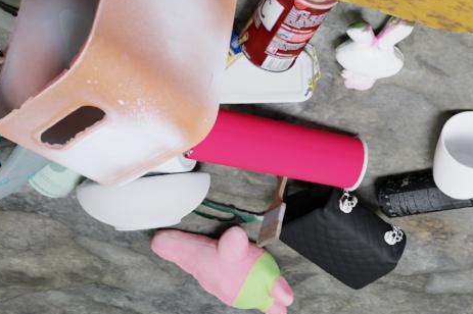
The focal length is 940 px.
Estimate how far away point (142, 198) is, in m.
1.208
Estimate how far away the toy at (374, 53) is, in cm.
104.0
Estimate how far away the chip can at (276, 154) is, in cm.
114.5
